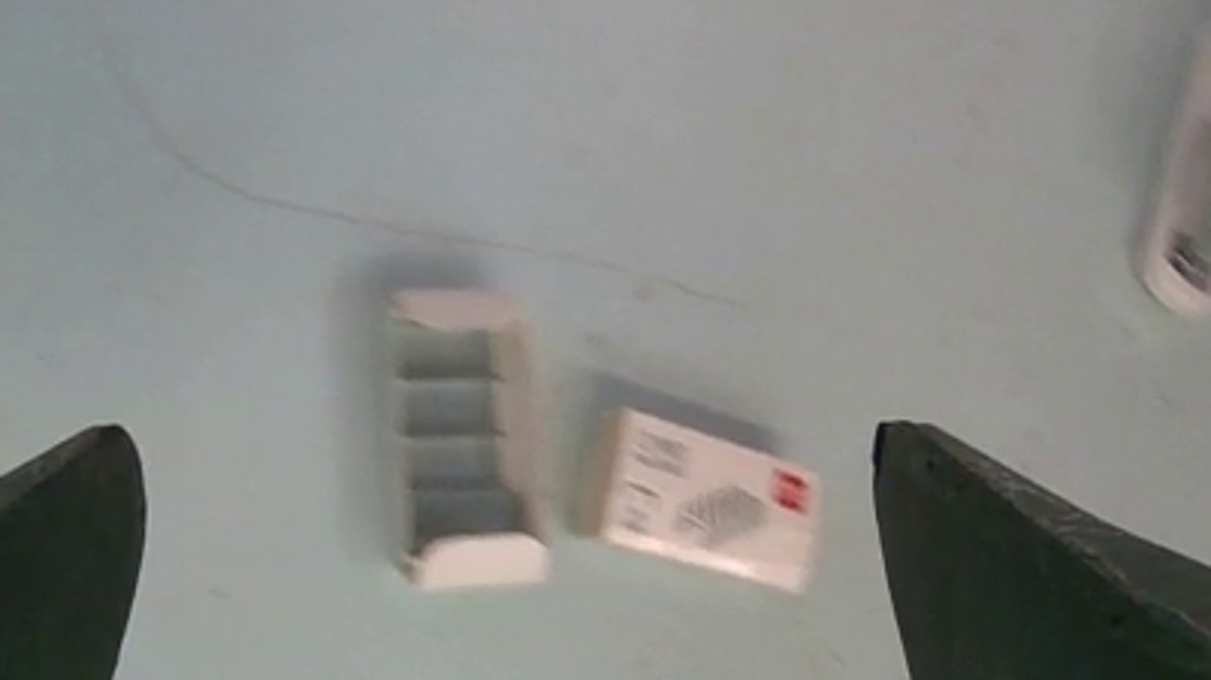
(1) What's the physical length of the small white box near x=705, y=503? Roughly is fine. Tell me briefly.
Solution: Looks like 0.06 meters.
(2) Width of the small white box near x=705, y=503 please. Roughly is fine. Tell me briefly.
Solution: Approximately 0.03 meters.
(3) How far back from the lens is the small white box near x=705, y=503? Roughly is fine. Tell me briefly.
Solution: Approximately 0.30 meters.
